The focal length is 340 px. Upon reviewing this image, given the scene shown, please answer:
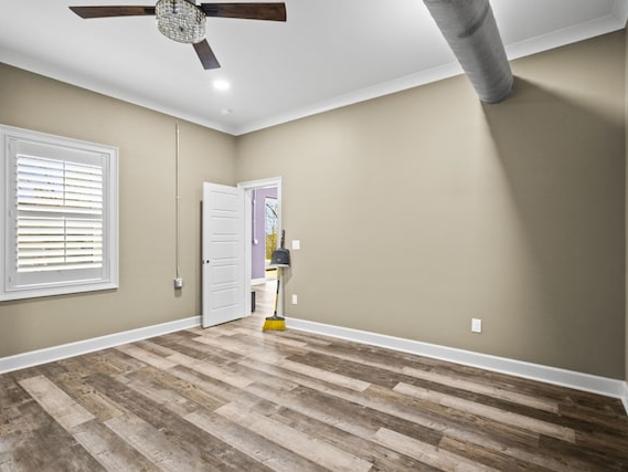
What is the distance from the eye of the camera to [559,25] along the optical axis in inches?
107

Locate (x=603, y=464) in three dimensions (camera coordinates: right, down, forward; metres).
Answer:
(1.59, 1.26, 1.82)

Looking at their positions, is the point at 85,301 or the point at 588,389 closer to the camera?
the point at 588,389

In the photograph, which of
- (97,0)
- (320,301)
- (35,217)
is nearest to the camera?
(97,0)

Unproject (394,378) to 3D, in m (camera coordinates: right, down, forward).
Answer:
(0.71, 1.26, 2.97)

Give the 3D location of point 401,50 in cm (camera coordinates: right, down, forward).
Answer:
(81, -172, 312)

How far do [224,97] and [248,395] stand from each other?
3400 millimetres

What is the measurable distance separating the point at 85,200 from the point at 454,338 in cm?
415

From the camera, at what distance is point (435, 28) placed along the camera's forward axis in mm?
2775

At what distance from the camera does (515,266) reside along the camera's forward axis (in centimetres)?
300

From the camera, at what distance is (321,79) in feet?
12.2

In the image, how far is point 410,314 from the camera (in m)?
3.63

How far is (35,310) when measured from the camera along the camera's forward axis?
3.41 metres

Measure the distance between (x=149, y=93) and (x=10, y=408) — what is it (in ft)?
11.1

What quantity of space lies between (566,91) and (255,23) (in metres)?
2.64

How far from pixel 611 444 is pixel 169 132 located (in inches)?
206

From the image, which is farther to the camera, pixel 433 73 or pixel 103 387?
pixel 433 73

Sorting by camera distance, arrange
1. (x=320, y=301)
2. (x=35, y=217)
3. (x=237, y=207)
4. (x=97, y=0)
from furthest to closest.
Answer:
(x=237, y=207) > (x=320, y=301) > (x=35, y=217) > (x=97, y=0)

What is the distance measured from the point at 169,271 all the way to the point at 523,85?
14.7 feet

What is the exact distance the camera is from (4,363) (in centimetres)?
320

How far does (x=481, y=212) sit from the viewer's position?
319cm

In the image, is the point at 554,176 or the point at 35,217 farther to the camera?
the point at 35,217

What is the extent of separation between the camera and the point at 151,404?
258cm
